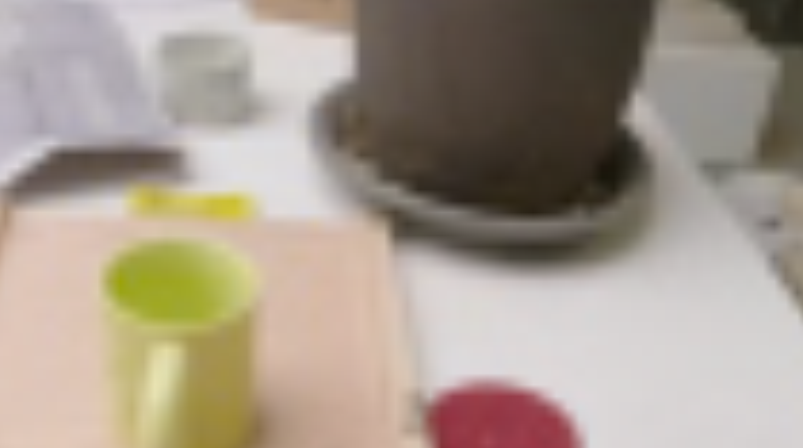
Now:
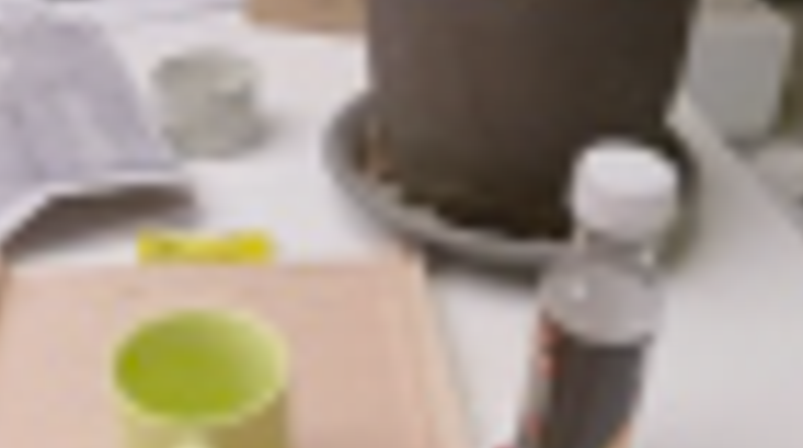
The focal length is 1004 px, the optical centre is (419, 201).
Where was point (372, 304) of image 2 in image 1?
[340, 261]
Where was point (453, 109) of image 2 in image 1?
[425, 91]
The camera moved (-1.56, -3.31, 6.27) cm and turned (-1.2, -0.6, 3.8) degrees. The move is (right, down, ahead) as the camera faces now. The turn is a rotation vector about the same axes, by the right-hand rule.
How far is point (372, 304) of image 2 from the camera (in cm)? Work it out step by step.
Match in image 1: (340, 261)
Lens distortion: small
With the camera's turn undone = (340, 261) rotated by (1.2, 0.6, -3.8) degrees = (354, 245)
Disparity in y = 245 - 304 = -59 px
Pixels from centre = 245 - 201 = 44 px
Depth = (focal length * move down - pixels from centre * move ahead) / disparity = (1004 * (-3.31) - 44 * 6.27) / (-59) = (-3323.24 - 275.88) / (-59) = -3599.12 / (-59) = 61.0 cm
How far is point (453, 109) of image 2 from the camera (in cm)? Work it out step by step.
Match in image 1: (425, 91)
Lens distortion: small
With the camera's turn undone = (425, 91) rotated by (1.2, 0.6, -3.8) degrees = (428, 69)
Disparity in y = 69 - 109 = -40 px
Pixels from centre = 69 - 201 = -132 px
Depth = (focal length * move down - pixels from centre * move ahead) / disparity = (1004 * (-3.31) - (-132) * 6.27) / (-40) = (-3323.24 - (-827.64)) / (-40) = -2495.6 / (-40) = 62.4 cm
